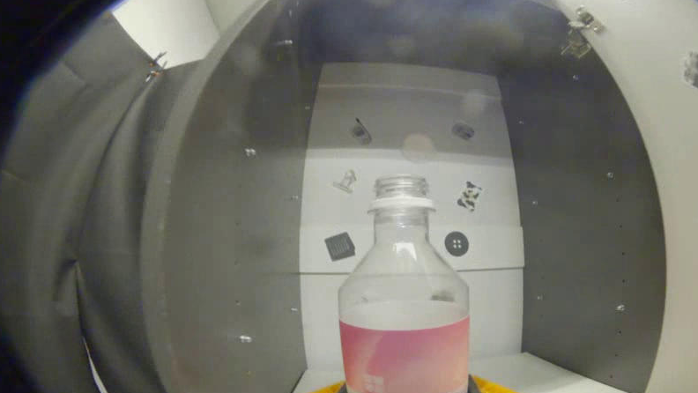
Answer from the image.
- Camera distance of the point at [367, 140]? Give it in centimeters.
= 49.4
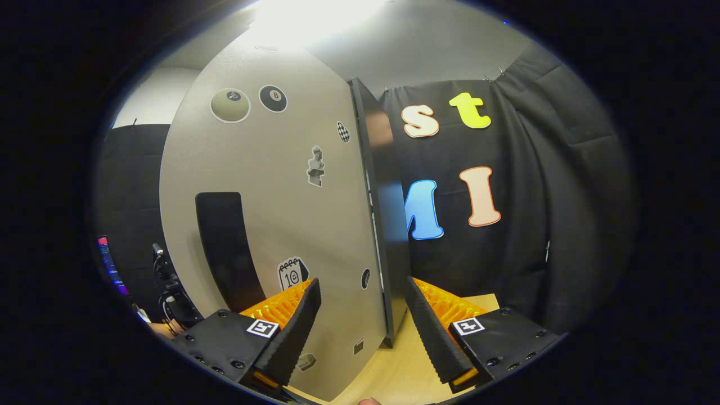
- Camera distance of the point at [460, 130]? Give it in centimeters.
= 75.4
